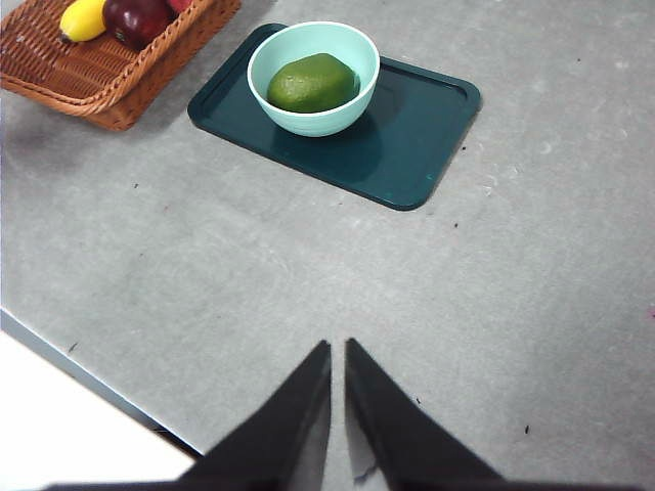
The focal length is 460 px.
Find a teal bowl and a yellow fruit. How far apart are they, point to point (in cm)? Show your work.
Teal bowl: pixel (303, 40), depth ≈ 44.9 cm
Yellow fruit: pixel (80, 25), depth ≈ 49.4 cm
Gap across the image ≈ 24.4 cm
Depth gap = 49.4 - 44.9 = 4.5 cm
Straight-line distance = √(gap across the image² + depth gap²) = √(24.4² + 4.5²) = 24.8 cm
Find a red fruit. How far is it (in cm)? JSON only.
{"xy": [135, 20], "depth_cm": 47.2}
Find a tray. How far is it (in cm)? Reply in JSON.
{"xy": [390, 159], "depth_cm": 43.4}
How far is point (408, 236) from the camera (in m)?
0.40
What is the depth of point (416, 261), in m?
0.39
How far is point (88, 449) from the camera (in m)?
0.33
